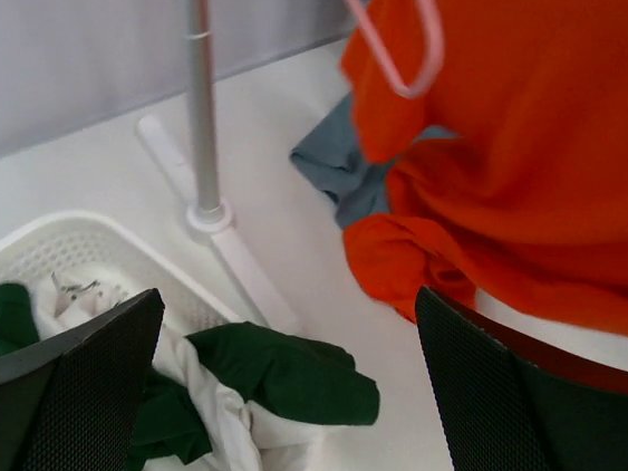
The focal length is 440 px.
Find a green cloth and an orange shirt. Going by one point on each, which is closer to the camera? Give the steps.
Green cloth: pixel (303, 380), depth ≈ 33.4 cm
Orange shirt: pixel (524, 209), depth ≈ 44.6 cm
Compare the depths: 33.4 < 44.6
Answer: green cloth
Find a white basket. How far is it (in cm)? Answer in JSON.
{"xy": [58, 242], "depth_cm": 44.6}
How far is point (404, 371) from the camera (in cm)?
44.5
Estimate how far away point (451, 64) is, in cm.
44.2
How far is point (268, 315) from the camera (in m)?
0.458
